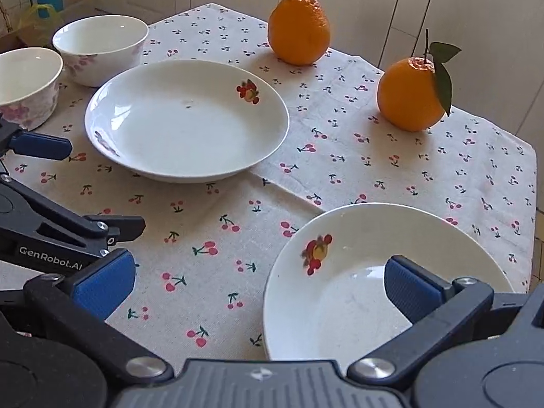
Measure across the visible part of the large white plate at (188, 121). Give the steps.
Real size ≈ 18.2 cm
Edge pixels: (84, 121), (288, 121)
Size in pixels = 288 - 84 = 204 px
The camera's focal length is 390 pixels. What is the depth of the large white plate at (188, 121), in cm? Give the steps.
Depth = focal length × real size / size in pixels = 390 × 18.2 / 204 = 34.8 cm
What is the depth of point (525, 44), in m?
0.813
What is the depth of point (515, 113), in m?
0.925
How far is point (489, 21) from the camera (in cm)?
84.5
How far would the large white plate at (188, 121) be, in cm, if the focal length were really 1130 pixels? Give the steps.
Depth = focal length × real size / size in pixels = 1130 × 18.2 / 204 = 100.8 cm
